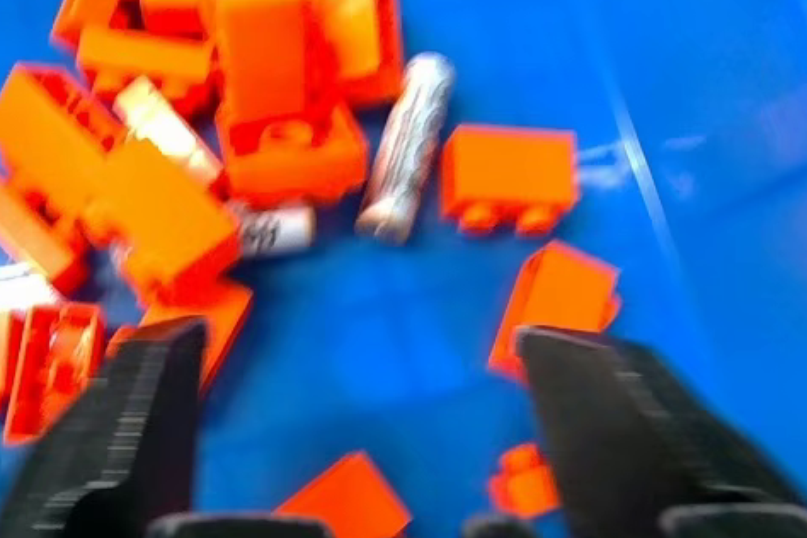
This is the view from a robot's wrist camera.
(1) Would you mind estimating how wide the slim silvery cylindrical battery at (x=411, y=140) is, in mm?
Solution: 13
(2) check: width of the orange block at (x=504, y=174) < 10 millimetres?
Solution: No
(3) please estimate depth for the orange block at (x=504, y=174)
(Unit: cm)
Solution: 16.1
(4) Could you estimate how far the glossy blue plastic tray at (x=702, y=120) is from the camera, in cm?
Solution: 16.0
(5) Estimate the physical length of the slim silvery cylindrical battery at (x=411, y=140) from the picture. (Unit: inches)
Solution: 1.9
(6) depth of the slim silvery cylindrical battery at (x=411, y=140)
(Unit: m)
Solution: 0.160
